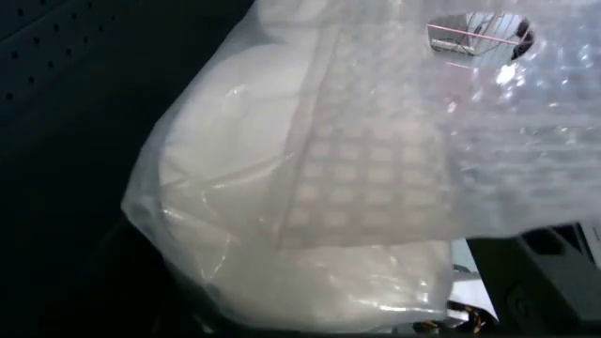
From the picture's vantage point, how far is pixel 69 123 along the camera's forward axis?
0.896 feet

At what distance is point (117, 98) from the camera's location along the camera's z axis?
0.975ft

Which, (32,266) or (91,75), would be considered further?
(91,75)

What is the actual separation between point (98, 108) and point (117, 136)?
0.041 meters

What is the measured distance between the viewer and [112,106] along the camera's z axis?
0.953ft

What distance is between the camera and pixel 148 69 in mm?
325

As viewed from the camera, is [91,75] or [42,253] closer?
[42,253]

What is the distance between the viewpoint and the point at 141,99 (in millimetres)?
302

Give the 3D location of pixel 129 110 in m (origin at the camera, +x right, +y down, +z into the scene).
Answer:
(-0.162, -0.059, 0.290)

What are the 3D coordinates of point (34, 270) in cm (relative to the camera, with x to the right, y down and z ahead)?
(-18.0, 6.6, 20.7)

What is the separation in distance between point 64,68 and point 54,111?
0.180 ft

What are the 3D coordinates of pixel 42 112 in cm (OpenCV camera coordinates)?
(-23.2, -5.5, 27.6)

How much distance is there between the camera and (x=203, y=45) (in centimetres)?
35.4

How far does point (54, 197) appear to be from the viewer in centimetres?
23.7

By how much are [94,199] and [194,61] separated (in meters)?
0.179

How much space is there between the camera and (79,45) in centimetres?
31.2

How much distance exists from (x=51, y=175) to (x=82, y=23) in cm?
16.9

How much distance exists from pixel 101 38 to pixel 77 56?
0.035 m

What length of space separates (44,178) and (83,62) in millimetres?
138

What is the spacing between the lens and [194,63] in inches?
13.26

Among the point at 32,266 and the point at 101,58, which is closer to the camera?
the point at 32,266
